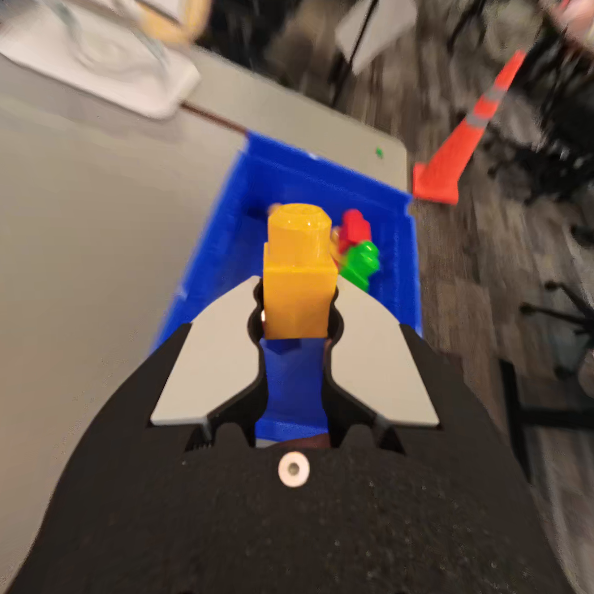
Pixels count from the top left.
Question: between the surface at (53, 474) and the surface at (539, 63) which is further from camera
Answer: surface at (539, 63)

Question: Let me know whether the surface at (354, 373) is farther from the camera than 0.04 meters.
Answer: yes

Question: How far does the camera sit from the surface at (552, 272), in metres? Just the number.
Answer: 1.82

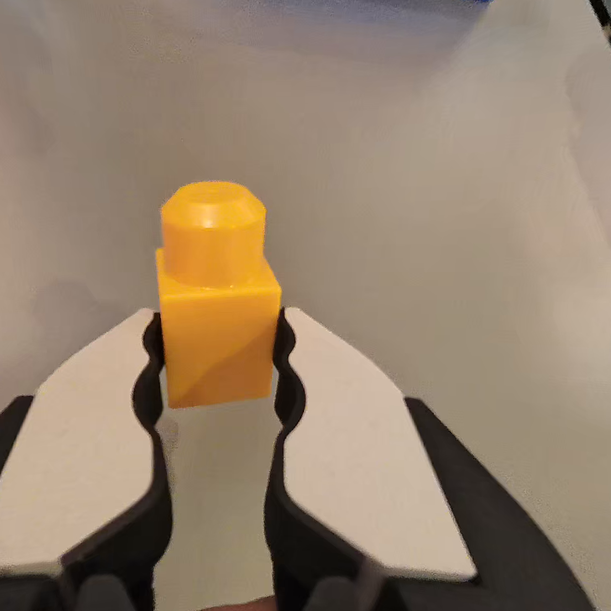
Question: between the surface at (562, 436) and the surface at (263, 372) which is further from camera
Answer: surface at (562, 436)

Question: Let me know whether the surface at (478, 176) is farther from the camera than 0.2 meters.
Answer: yes

Question: How far does the camera sit from the surface at (155, 166), in metres? Just the number.
Answer: 0.25

